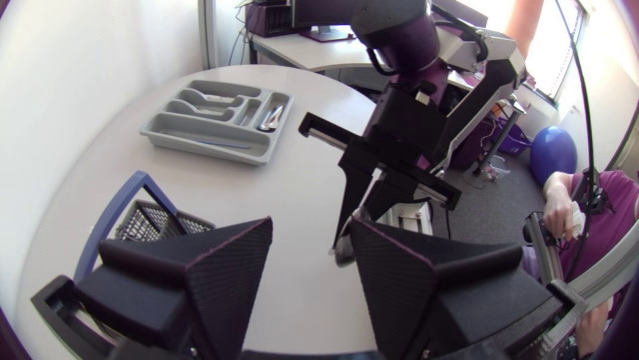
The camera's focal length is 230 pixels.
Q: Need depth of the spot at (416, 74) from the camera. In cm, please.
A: about 16.3 cm
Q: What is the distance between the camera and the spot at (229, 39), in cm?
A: about 123.1 cm
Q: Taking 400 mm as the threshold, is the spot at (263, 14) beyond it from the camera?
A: yes
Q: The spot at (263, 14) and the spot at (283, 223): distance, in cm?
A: about 114.9 cm
